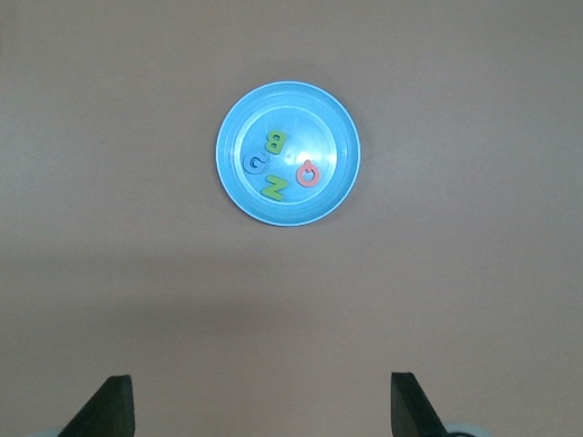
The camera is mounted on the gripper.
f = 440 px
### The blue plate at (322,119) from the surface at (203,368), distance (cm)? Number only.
40.0

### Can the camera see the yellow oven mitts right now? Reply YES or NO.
NO

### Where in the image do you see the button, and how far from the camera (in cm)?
not visible

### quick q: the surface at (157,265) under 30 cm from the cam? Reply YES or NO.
NO

